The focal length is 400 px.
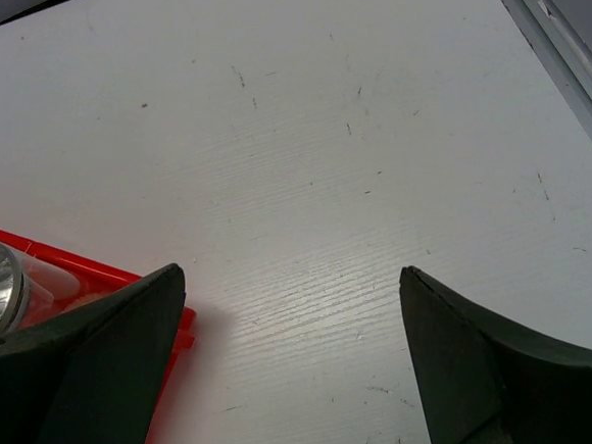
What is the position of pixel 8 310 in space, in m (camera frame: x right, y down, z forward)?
(-0.144, 0.045, 0.202)

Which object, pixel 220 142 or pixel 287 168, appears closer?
pixel 287 168

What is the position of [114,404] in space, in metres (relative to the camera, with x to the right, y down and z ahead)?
(-0.044, 0.044, 0.096)

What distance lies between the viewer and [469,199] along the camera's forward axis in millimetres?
330

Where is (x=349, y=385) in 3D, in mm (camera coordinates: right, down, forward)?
(41, 123, 297)

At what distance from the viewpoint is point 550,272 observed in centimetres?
29.6

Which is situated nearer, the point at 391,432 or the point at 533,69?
the point at 391,432

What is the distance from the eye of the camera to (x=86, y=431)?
8.4cm

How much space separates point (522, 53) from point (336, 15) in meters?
0.193

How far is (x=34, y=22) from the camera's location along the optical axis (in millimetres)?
537

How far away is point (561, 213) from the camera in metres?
0.310

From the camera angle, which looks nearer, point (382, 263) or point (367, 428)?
point (367, 428)

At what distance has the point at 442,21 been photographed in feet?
1.323

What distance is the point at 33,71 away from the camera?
19.79 inches

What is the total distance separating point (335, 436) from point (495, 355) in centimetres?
25.1

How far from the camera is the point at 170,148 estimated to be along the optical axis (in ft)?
1.362

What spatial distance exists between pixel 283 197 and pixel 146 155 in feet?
0.519

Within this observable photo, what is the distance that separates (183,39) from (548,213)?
0.423m

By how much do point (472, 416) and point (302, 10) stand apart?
1.509 feet

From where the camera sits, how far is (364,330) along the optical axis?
310mm

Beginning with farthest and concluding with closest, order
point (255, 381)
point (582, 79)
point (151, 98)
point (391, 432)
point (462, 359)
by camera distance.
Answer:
1. point (151, 98)
2. point (582, 79)
3. point (255, 381)
4. point (391, 432)
5. point (462, 359)

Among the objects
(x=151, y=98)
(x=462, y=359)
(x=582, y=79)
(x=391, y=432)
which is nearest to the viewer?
(x=462, y=359)
